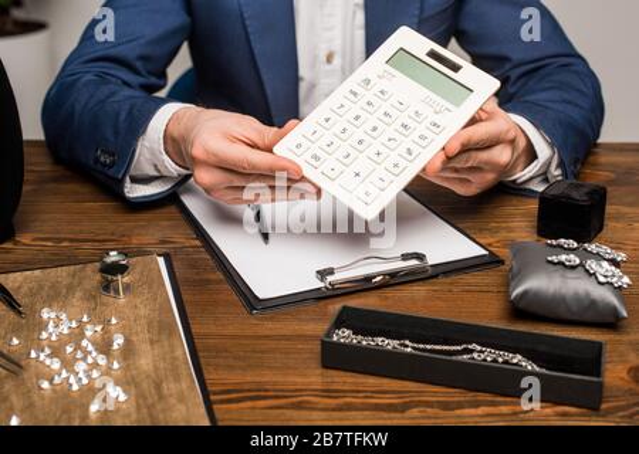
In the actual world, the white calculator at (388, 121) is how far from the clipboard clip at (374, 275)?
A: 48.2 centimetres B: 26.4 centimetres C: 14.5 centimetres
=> C
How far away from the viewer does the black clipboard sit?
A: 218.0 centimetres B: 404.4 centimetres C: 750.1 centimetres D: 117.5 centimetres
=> D
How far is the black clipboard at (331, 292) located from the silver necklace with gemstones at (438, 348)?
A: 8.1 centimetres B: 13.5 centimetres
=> B
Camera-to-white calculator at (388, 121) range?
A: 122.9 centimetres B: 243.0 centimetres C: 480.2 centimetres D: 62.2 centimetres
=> A
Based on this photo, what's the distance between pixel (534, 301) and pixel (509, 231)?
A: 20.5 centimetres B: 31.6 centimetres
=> A
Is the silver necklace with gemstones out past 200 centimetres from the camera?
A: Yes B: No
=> B
